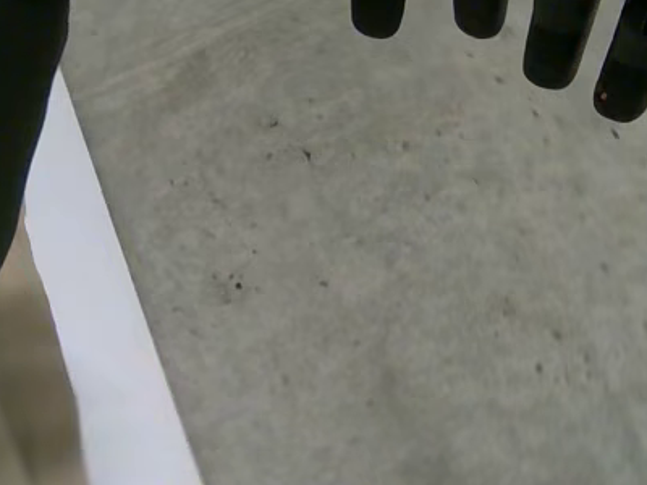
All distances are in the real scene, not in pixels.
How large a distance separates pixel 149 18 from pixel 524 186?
349mm

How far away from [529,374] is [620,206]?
0.469ft

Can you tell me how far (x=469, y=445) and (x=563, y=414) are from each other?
0.07 meters

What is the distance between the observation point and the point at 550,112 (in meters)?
0.49

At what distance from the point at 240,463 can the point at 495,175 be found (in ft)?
0.95

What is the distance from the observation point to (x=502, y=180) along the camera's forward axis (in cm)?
48.4

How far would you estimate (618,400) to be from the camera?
1.438 ft

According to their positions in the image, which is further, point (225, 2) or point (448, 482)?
point (225, 2)

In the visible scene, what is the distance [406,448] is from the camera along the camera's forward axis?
45.6cm

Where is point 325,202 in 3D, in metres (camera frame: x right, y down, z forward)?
(0.002, -0.031, 0.504)

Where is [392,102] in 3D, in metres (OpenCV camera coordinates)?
(0.055, -0.112, 0.511)

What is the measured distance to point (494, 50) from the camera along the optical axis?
0.51 m

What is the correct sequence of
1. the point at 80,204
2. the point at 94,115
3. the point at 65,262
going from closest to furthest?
the point at 65,262 < the point at 80,204 < the point at 94,115

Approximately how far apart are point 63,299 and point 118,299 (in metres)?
0.08

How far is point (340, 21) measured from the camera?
53.3 cm

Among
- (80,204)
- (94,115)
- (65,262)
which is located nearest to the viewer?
(65,262)

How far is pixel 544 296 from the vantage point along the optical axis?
0.46 metres

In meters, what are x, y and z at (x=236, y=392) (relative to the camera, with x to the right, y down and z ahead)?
(-0.065, 0.114, 0.486)

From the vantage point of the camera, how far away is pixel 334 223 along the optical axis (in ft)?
1.64

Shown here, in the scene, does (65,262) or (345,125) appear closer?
(65,262)

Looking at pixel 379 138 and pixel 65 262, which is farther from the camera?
pixel 379 138

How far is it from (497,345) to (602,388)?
8.0cm

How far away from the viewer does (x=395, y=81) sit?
51.4 cm
